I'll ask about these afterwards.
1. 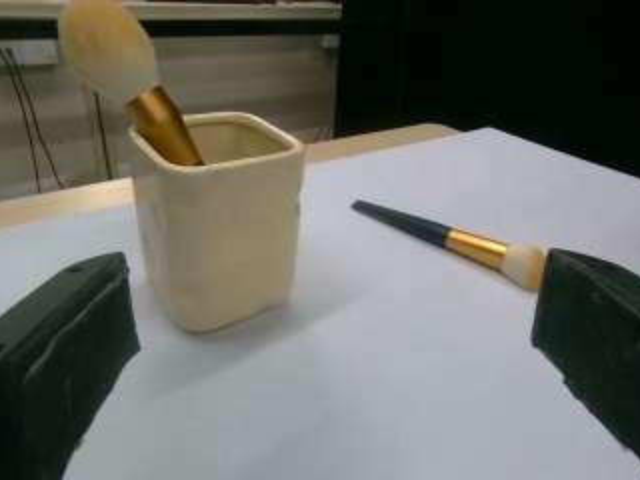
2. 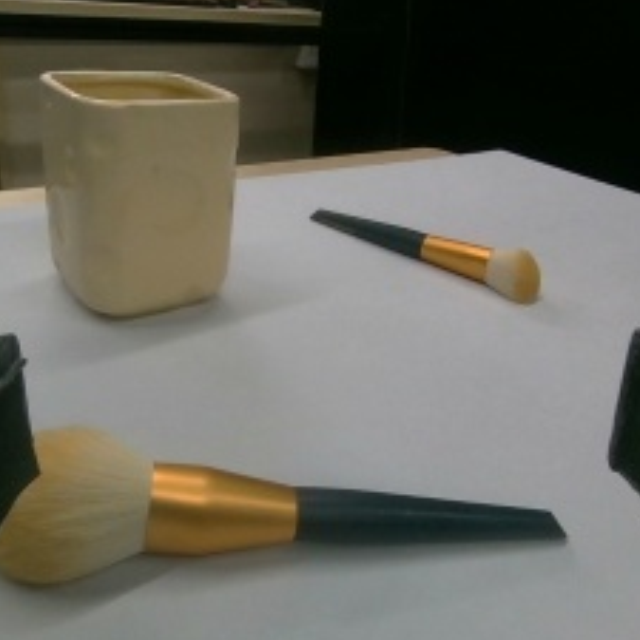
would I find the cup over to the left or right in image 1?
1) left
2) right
1)
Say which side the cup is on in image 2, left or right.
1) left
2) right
1)
